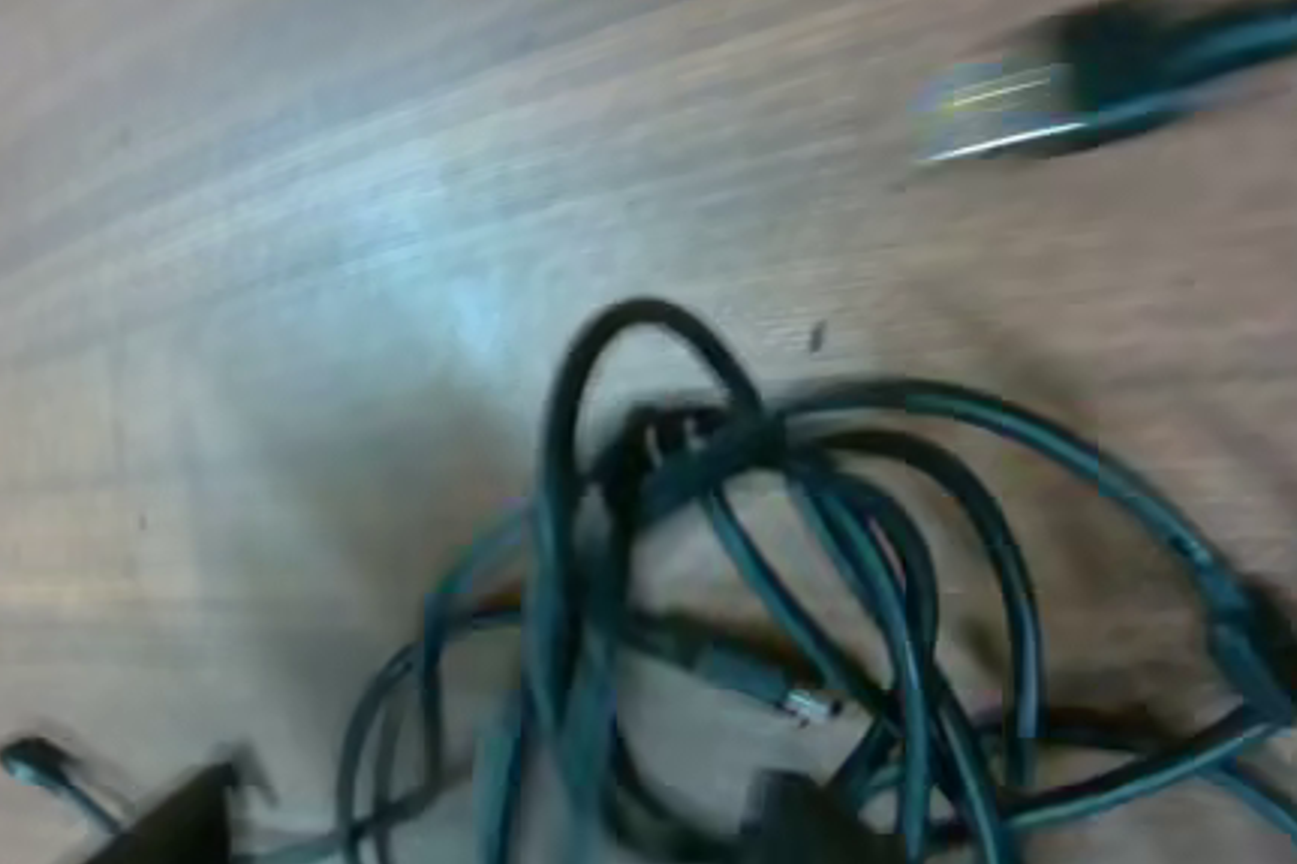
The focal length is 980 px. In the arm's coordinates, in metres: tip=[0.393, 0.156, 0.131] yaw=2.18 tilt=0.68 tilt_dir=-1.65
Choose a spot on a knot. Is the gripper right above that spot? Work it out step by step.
Knot: pixel (765, 582)
Where the gripper would land: (855, 608)
Offset right in the picture: about -0.020 m
Offset up in the picture: about 0.005 m
Picture right, in the arm's axes = (cos(yaw), sin(yaw)) = (cos(2.18), sin(2.18)) = (-0.572, 0.820)
Picture up, in the arm's axes = (-sin(yaw), cos(yaw)) = (-0.820, -0.572)
Move = offset right * picture right + offset up * picture up = -0.020 * (-0.572, 0.820) + 0.005 * (-0.820, -0.572) = (0.007, -0.019) m
New position = tip + move = (0.393, 0.156) + (0.007, -0.019) = (0.400, 0.137) m
Distance to move = sqrt(0.007^2 + (-0.019)^2) = 0.02025 m
Lined up (within 0.02 m)? 0.02025 >= 0.02, so no
